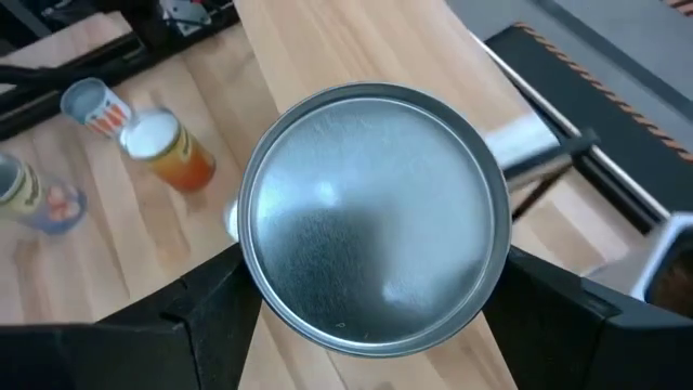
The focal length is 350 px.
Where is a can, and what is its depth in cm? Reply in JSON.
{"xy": [157, 142], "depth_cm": 38.3}
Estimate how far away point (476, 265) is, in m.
0.09
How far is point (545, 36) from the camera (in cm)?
153.2
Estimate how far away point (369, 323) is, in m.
0.09
